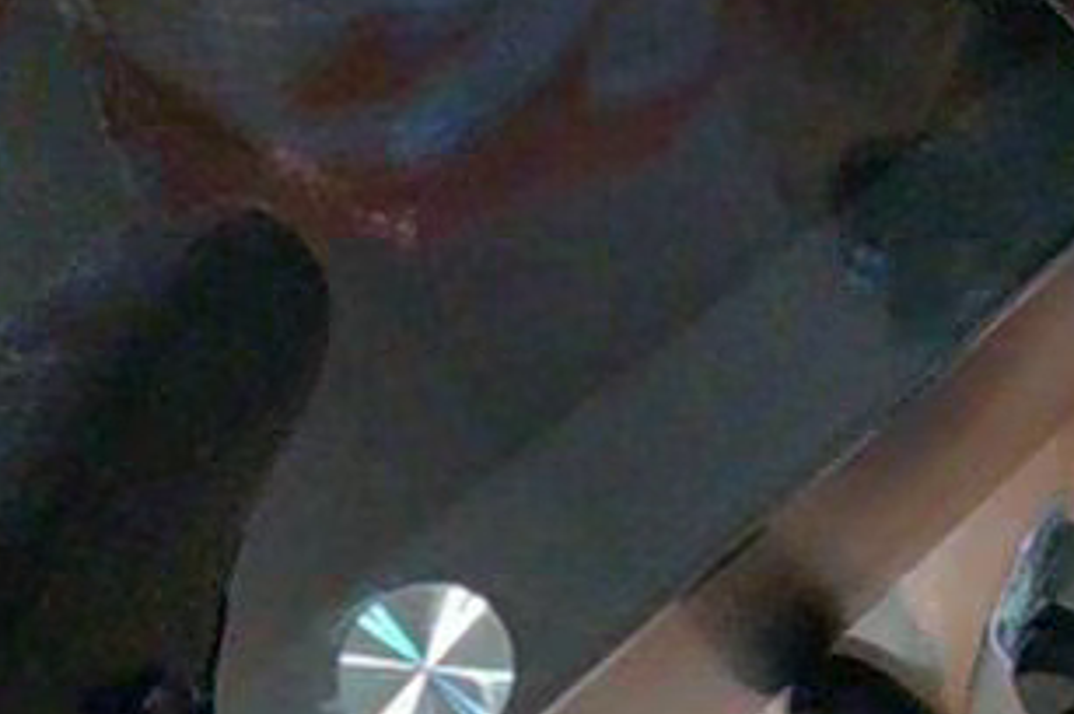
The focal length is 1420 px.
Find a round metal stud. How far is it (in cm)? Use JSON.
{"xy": [425, 666], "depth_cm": 23.0}
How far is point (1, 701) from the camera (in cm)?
6.1
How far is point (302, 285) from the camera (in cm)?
9.7
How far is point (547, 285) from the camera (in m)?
0.27
